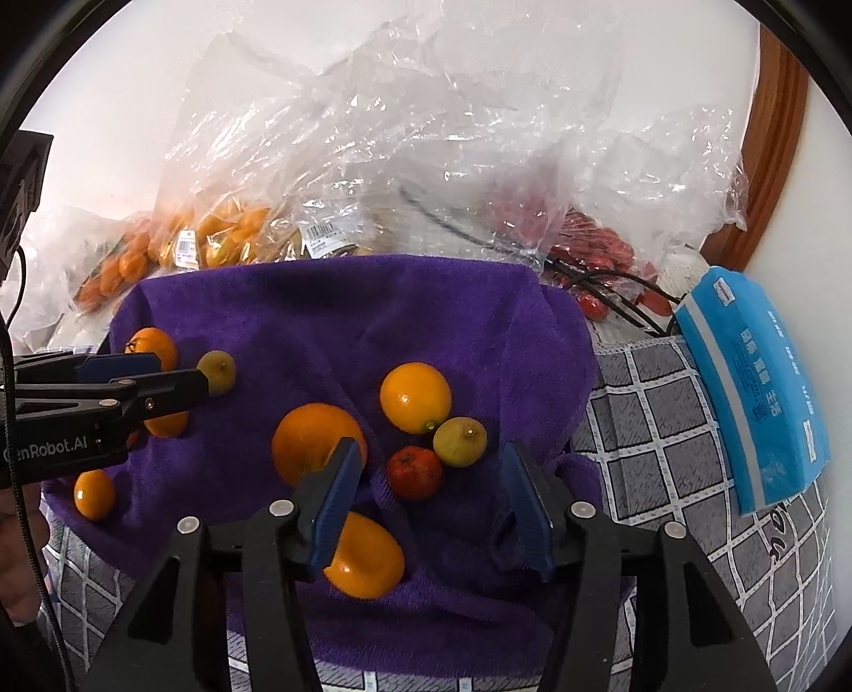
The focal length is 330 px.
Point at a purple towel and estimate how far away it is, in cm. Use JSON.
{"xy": [306, 330], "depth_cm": 19.5}
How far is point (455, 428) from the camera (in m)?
0.14
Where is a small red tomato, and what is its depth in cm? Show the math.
Position in the image: (415, 469)
Edge pixels: (386, 467), (441, 480)
Apparent span = √((441 - 386)² + (480 - 467)²) = 57 px
Real span ≈ 2.4 cm
Depth = focal length · real span / apparent span = 330 · 2.4 / 57 = 13.9 cm
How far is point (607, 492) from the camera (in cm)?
14.3
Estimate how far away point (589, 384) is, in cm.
14.8
